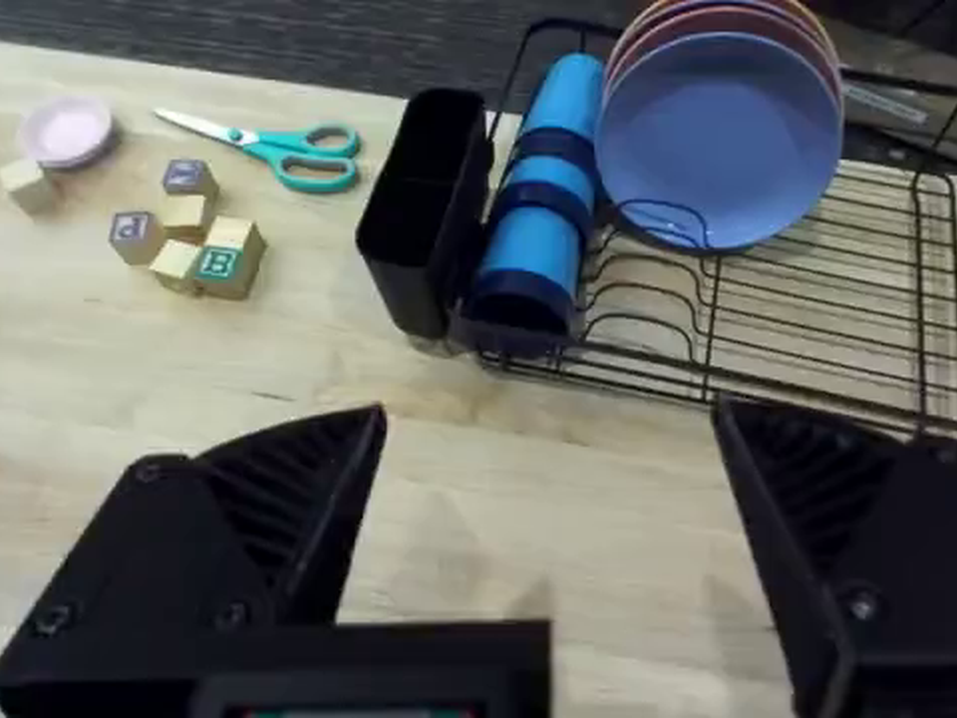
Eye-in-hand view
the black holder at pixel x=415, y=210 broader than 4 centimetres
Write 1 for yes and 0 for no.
1
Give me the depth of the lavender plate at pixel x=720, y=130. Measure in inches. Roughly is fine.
about 21 inches
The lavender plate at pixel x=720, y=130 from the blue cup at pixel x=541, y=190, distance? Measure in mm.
about 141 millimetres
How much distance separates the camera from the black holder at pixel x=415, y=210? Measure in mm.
about 519 millimetres
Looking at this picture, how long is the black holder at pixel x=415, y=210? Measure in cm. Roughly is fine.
about 17 centimetres
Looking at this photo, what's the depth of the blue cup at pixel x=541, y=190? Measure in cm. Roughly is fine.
about 53 centimetres
